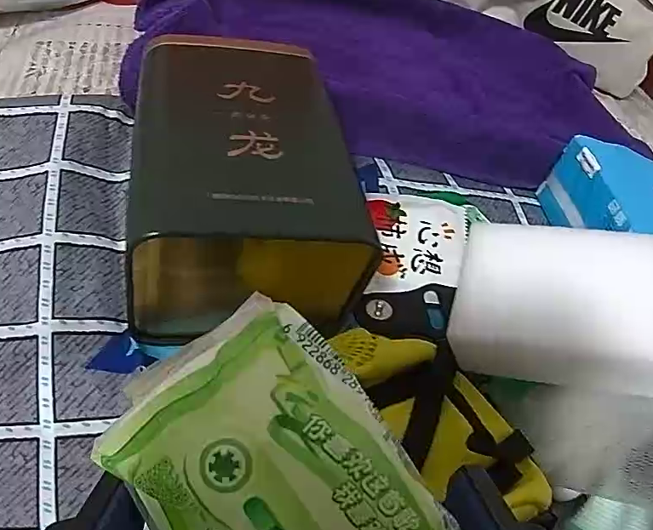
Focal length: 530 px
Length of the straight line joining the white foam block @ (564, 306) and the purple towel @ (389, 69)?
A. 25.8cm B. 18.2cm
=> A
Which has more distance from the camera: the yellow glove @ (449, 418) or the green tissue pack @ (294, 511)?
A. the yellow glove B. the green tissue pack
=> A
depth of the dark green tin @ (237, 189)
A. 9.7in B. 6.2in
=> B
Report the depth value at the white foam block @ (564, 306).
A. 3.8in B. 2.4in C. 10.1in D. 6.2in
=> D
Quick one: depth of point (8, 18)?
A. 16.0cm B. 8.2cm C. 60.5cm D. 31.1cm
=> D
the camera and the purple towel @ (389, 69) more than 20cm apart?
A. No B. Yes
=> B
